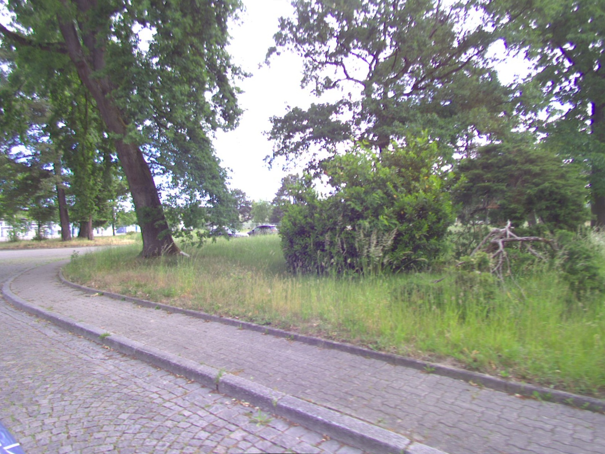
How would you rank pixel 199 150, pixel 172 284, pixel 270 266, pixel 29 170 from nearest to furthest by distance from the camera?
pixel 172 284 < pixel 270 266 < pixel 199 150 < pixel 29 170

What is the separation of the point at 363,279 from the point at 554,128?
74.3ft

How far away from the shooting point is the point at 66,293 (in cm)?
841

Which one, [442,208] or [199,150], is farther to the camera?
[199,150]

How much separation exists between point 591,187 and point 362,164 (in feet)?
18.0

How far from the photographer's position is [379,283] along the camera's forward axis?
8.57m

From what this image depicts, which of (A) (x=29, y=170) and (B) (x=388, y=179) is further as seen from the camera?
(A) (x=29, y=170)

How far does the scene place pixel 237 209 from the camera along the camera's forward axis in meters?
14.0

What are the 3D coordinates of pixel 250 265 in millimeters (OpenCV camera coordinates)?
(-1795, 1279, 12930)

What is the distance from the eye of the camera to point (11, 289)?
924 centimetres

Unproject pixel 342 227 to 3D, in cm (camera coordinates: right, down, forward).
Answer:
(110, 1, 1056)

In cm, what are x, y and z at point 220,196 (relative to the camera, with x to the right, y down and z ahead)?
(-294, -104, 1329)

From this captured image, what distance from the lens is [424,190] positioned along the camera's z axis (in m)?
9.71

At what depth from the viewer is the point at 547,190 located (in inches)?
370

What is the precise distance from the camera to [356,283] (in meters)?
8.81

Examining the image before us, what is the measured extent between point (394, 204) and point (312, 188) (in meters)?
2.11

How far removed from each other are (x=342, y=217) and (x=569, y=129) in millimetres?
23210

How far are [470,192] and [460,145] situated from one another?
3885 millimetres

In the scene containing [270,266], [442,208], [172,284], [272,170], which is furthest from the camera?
[272,170]

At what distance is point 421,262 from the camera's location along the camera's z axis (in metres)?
9.55

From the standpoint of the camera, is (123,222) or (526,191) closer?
(526,191)

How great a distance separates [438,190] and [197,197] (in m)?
7.39

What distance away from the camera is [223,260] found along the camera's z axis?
14.6 m
